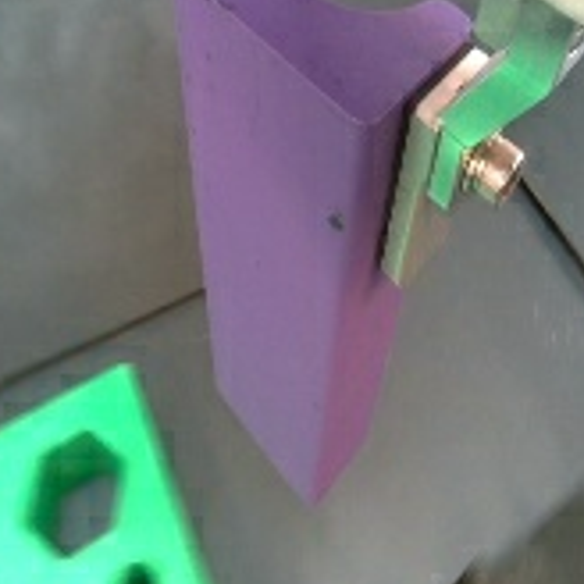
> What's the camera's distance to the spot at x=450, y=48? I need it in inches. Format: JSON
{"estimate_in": 4.6}
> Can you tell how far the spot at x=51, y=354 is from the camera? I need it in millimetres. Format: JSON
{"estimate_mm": 370}
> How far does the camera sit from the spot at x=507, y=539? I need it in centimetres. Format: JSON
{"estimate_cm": 34.7}
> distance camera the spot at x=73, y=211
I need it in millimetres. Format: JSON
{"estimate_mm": 361}
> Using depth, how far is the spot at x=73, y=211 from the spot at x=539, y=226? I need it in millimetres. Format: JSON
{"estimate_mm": 363}
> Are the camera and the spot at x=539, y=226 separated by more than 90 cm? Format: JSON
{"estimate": false}
